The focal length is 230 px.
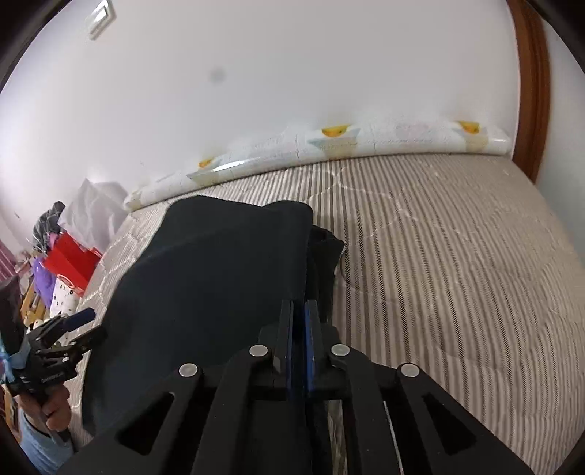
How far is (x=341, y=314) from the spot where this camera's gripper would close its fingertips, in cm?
6.9

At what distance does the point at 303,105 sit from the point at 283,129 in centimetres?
5.7

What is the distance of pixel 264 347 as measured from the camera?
0.254 feet

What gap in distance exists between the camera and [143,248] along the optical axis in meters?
0.35

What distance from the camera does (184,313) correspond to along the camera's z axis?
0.513 feet

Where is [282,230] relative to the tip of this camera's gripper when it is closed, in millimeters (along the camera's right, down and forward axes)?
(-13, -49, 51)

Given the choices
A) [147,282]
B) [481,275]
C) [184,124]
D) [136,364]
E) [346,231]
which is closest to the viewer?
[136,364]

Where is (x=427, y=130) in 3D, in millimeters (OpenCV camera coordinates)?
(207, -183, 281)

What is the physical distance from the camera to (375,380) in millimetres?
60

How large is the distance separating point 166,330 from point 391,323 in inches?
7.20

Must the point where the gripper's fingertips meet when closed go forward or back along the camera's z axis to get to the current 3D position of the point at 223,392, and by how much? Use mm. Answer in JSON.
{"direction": "back", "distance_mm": 75}

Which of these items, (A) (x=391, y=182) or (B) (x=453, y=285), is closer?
(B) (x=453, y=285)

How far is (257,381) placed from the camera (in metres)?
0.07

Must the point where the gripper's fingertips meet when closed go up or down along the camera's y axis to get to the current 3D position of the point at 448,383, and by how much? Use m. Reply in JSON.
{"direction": "down", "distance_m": 0.066}

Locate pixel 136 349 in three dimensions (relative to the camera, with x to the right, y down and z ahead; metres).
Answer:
(-0.144, 0.092, 0.146)

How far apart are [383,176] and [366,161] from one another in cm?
5.1

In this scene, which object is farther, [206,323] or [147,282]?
[147,282]

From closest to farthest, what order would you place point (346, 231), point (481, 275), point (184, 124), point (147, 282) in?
1. point (481, 275)
2. point (147, 282)
3. point (346, 231)
4. point (184, 124)

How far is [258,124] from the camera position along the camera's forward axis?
0.35 m

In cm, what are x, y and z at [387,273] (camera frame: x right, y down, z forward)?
(8.4, 2.6, 19.6)

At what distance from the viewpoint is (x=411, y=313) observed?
164 mm

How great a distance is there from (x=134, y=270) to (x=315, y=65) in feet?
1.24

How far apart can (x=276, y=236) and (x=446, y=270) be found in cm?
16.0

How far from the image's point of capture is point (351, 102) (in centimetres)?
30.7

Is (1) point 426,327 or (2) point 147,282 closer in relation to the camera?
(1) point 426,327

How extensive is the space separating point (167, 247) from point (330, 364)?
20.6cm

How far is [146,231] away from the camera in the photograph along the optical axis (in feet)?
1.27
